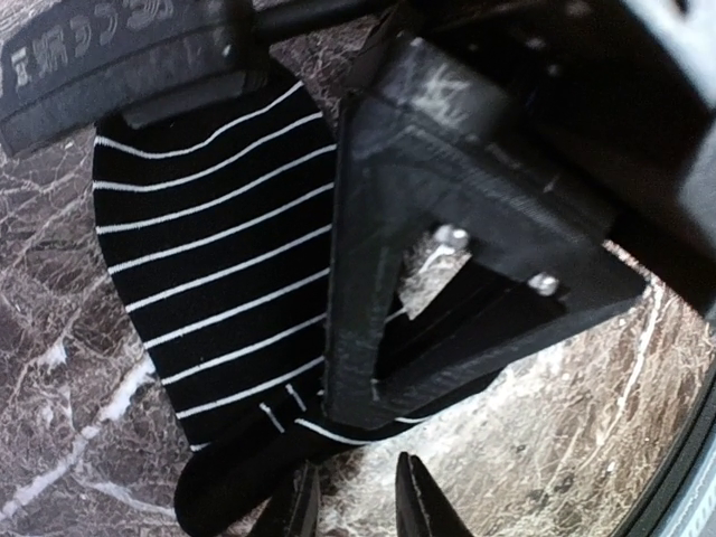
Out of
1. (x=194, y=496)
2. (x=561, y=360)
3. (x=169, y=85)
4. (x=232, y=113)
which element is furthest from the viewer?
(x=561, y=360)

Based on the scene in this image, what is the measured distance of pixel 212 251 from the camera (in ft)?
0.348

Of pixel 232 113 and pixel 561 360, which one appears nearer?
pixel 232 113

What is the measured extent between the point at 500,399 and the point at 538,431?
0.026 meters

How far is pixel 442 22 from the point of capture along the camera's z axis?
0.173ft

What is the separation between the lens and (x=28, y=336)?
3.52 inches

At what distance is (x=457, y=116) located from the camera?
0.044 m

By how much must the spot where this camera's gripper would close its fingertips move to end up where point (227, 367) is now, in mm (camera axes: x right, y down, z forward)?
(-36, -24, 12)

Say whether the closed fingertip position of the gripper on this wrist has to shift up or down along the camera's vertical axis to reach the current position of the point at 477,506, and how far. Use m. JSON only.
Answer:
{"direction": "down", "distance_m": 0.036}

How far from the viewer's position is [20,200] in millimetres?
93

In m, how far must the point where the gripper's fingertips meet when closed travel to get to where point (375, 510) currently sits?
0.034

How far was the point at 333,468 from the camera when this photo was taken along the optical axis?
0.357 feet

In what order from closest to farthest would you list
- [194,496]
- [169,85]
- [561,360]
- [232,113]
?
[169,85] < [194,496] < [232,113] < [561,360]

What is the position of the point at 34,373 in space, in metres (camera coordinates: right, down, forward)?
(-0.097, 0.032, 0.088)

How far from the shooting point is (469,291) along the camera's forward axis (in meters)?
0.095

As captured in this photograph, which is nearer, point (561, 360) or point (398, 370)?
point (398, 370)

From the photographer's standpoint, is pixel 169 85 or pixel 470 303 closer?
pixel 169 85

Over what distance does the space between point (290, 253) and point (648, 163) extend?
0.313ft

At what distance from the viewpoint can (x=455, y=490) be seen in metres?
0.118

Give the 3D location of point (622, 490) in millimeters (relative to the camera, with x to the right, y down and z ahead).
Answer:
(141, 114, 140)

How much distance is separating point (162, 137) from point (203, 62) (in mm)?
73

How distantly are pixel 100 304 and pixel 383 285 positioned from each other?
86 millimetres

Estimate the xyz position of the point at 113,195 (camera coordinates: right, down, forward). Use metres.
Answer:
(-0.071, -0.022, 0.099)

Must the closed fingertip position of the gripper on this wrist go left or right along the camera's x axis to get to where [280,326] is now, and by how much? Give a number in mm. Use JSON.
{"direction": "left", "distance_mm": 22}

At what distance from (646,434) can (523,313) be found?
6.32 inches

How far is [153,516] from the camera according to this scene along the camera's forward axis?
0.301ft

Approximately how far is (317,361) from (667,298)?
19.8 cm
